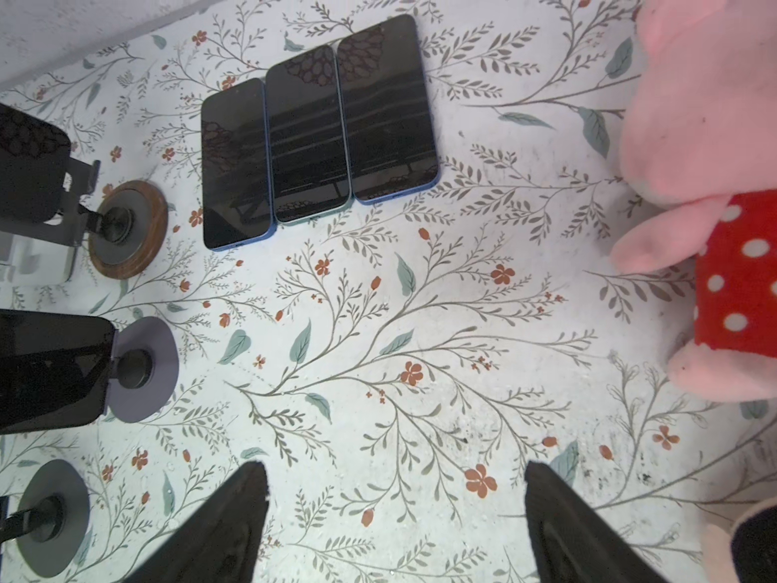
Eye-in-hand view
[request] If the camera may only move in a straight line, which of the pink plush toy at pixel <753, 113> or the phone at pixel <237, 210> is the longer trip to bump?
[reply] The phone.
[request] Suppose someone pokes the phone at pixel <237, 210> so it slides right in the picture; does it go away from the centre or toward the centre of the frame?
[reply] Toward the centre.
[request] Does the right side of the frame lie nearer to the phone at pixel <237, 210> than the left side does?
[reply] No.
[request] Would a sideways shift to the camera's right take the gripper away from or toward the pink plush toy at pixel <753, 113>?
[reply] Toward.
